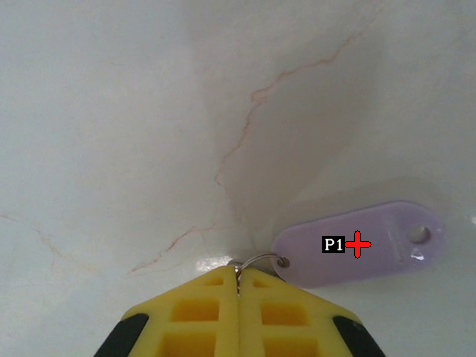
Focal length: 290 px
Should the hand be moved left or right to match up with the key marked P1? Right.
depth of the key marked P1 8.7 centimetres.
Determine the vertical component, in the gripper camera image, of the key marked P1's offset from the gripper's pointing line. 1.5 centimetres up.
